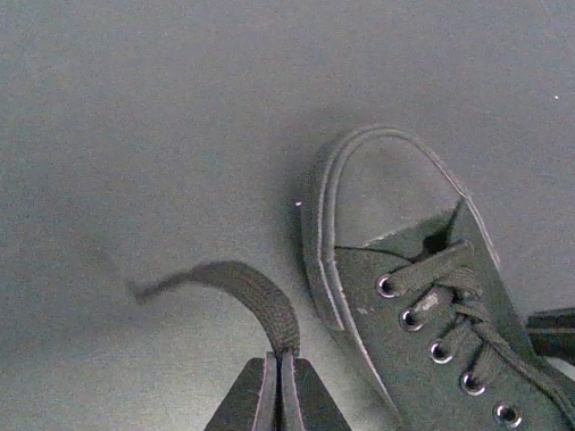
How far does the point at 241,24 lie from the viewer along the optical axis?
0.234m

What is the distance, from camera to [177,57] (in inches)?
8.62

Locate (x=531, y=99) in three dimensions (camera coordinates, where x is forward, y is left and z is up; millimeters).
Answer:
(285, -153, 73)

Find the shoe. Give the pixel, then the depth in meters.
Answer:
[422, 326], 0.177 meters

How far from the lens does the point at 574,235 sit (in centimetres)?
26.9

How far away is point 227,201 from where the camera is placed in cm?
20.9

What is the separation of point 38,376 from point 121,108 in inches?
4.72

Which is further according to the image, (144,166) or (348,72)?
(348,72)

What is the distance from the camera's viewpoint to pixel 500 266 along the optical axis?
0.248 meters

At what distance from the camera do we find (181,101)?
214 mm

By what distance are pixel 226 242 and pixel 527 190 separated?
18.3cm

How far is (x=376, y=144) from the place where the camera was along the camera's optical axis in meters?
0.193

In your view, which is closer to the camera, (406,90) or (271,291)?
(271,291)

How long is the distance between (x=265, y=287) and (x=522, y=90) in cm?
20.9

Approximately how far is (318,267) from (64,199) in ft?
0.368

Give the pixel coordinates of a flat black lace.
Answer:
(250, 291)

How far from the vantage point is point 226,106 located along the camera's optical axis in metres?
0.221

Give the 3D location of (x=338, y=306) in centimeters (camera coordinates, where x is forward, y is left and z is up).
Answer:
(18.4, -2.1, -3.8)

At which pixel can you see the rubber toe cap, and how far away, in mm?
(389,185), 189 mm

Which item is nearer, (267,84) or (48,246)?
(48,246)
